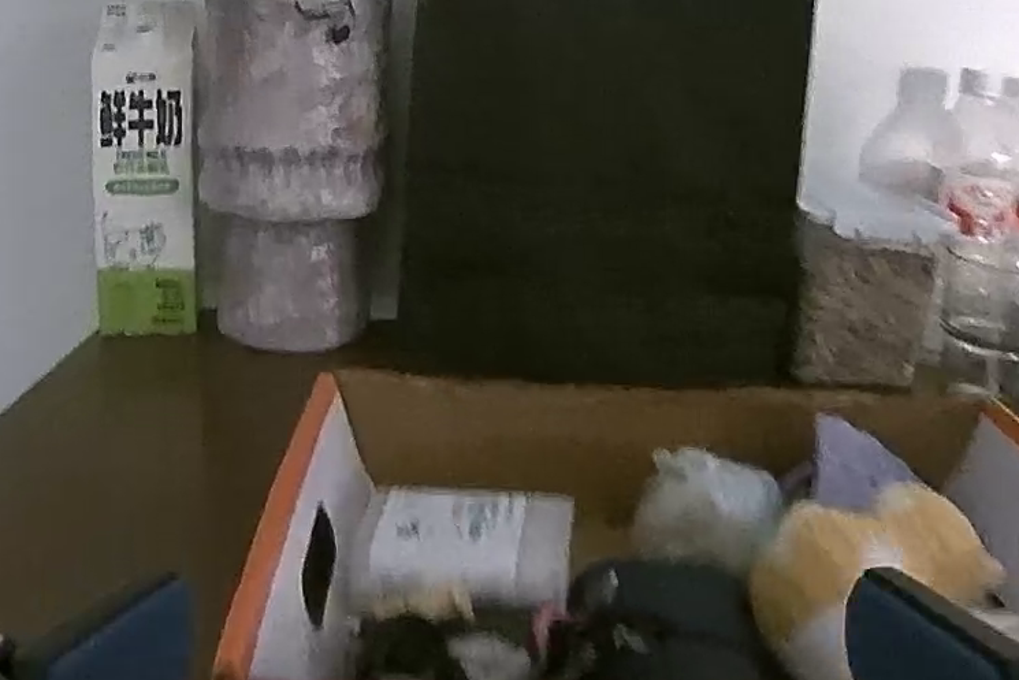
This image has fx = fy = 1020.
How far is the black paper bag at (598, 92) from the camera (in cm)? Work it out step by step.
True size ≈ 25.0 cm
Opposite edges: (412, 80), (805, 106)
Size in pixels = √((805 − 412)² + (106 − 80)²) = 394 px
Distance = focal length × true size / size in pixels = 1020 × 25.0 / 394 = 64.7 cm
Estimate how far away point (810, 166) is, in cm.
75.4
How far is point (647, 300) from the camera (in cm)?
66.5
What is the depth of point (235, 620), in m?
0.28
